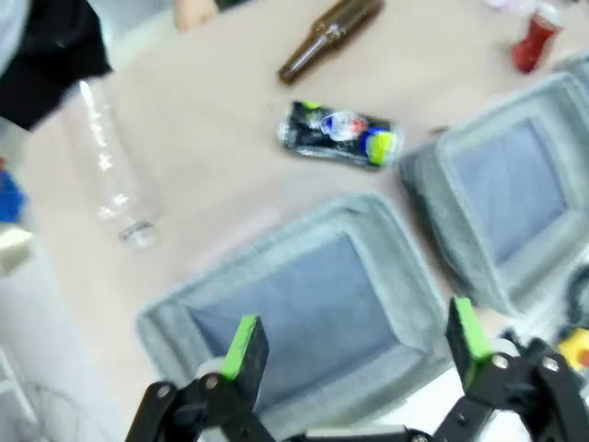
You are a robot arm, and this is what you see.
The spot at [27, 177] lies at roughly 15.4 inches from the camera.
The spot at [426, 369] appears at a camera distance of 13.0 inches.
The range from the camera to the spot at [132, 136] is 15.8 inches.
